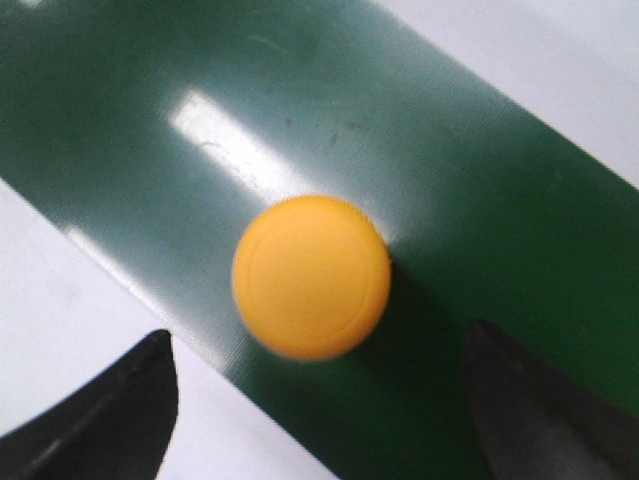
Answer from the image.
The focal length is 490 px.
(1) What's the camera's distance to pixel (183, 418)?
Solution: 10 inches
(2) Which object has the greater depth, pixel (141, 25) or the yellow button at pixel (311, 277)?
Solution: Pixel (141, 25)
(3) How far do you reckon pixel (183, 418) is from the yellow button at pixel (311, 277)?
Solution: 7 inches
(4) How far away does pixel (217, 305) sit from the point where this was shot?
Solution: 8 inches
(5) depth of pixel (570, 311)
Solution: 7 inches
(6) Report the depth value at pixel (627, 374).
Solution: 7 inches
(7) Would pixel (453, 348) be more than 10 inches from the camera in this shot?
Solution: No
